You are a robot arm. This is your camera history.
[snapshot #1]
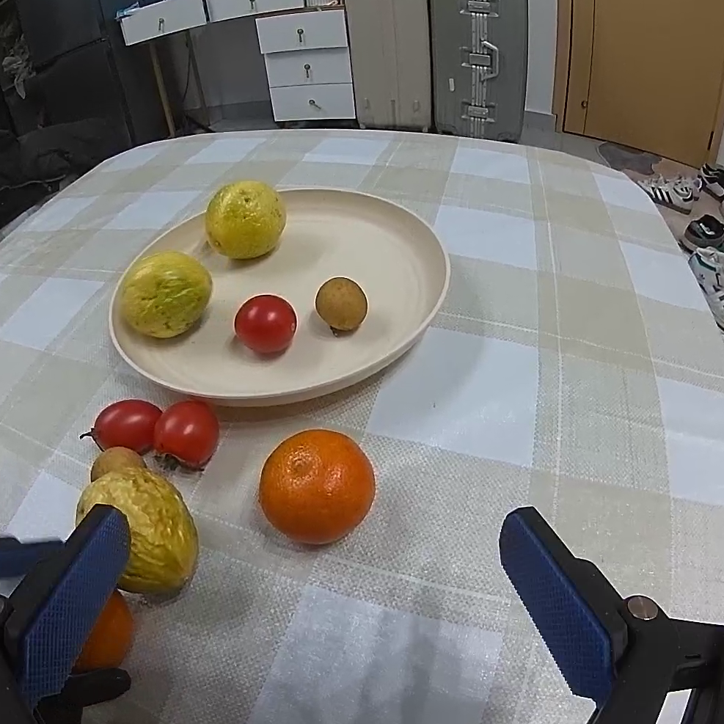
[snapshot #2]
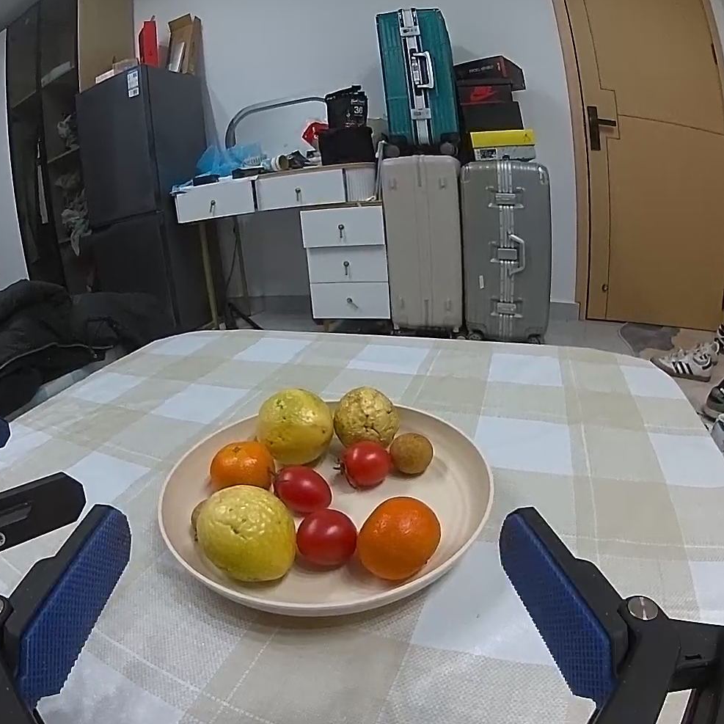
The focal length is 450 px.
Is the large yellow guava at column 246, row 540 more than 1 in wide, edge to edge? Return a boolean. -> True
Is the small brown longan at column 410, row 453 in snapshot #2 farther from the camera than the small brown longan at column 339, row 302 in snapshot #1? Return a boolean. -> True
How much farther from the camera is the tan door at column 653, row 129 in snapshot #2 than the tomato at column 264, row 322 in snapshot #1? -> 52.2 in.
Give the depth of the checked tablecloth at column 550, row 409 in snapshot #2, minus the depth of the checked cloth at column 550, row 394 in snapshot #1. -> 6.5 in.
